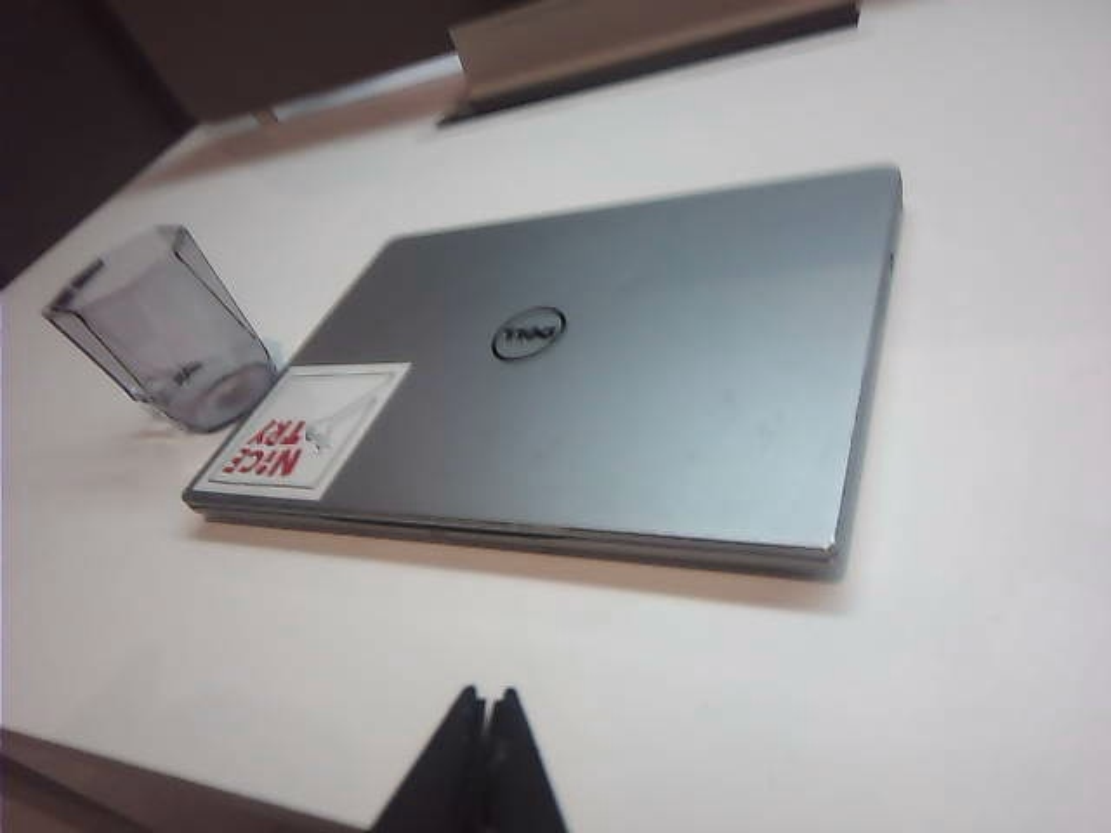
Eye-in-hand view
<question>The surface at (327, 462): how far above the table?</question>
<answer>0.8 in</answer>
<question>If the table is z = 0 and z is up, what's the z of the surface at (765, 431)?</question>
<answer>0.7 in</answer>
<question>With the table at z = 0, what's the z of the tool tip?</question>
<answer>5.9 in</answer>
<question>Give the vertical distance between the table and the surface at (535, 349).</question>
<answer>0.8 in</answer>
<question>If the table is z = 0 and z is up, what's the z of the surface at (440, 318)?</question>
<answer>0.8 in</answer>
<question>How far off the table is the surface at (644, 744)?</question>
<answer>0.0 in</answer>
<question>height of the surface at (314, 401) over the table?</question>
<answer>0.8 in</answer>
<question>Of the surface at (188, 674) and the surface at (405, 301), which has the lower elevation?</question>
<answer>the surface at (188, 674)</answer>
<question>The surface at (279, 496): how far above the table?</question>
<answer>0.8 in</answer>
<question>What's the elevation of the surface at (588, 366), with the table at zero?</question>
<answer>0.8 in</answer>
